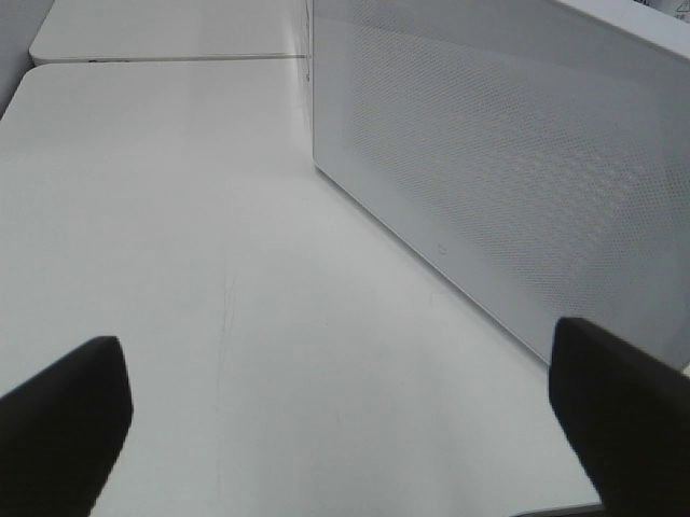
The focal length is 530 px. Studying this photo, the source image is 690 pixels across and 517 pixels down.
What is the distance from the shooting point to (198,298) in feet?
1.426

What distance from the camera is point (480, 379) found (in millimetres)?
392

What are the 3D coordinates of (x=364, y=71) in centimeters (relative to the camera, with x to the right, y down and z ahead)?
(1.7, -12.6, 40.9)

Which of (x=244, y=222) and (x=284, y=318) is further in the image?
(x=244, y=222)

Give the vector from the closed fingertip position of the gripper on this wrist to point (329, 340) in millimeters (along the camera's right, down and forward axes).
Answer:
(-10, 50, 290)

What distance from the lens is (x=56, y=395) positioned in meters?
0.093

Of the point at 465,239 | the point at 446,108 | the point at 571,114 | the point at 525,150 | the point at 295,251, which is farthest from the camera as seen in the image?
the point at 295,251

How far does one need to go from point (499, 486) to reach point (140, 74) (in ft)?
1.947

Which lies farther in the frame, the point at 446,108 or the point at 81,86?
the point at 81,86

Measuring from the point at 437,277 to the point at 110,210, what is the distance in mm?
308

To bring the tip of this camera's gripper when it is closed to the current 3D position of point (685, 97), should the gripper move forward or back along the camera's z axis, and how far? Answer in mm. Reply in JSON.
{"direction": "forward", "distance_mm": 117}

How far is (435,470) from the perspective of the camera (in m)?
0.347

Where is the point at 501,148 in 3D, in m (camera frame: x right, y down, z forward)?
(0.100, -0.055, 0.335)

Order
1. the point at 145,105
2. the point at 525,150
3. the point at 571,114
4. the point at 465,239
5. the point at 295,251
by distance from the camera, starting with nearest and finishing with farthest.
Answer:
the point at 571,114 < the point at 525,150 < the point at 465,239 < the point at 295,251 < the point at 145,105

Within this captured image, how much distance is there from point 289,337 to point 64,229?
0.238 metres

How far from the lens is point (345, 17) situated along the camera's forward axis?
15.71 inches

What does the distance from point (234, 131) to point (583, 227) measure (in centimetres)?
39.5

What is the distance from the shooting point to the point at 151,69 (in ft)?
2.203

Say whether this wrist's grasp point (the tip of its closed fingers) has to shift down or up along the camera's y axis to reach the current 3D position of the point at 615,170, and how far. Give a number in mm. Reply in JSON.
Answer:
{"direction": "up", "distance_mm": 65}

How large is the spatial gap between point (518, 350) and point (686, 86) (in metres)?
0.233

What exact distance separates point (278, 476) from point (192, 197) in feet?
0.914

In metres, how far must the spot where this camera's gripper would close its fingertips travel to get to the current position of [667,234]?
0.228

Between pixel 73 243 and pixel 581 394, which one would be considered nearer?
pixel 581 394

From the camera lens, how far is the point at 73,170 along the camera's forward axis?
540 mm

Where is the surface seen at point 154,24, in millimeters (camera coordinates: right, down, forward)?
(-263, -295, 750)

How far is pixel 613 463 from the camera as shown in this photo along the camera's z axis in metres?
0.099

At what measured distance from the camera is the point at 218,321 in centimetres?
42.1
